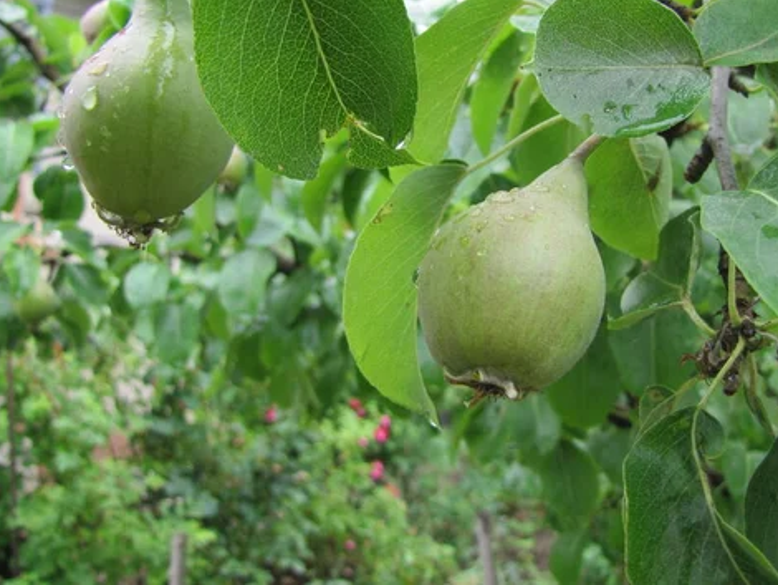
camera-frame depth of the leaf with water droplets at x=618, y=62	341 mm
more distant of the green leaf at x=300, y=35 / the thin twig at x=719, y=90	The thin twig
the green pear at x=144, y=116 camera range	318 mm
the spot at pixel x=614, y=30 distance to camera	339 mm
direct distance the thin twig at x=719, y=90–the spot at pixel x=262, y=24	134 mm
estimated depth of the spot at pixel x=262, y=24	318 mm
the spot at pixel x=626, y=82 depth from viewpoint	340 mm
